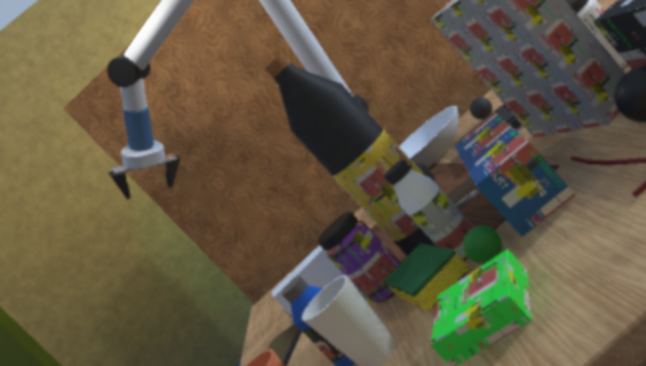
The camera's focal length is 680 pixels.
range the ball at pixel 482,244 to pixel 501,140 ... 12.8 cm
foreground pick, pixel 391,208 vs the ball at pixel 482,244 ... The ball at pixel 482,244
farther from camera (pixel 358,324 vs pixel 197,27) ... Pixel 197,27
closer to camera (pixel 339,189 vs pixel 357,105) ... Pixel 357,105
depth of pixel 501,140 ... 74.6 cm
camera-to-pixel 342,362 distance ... 76.6 cm
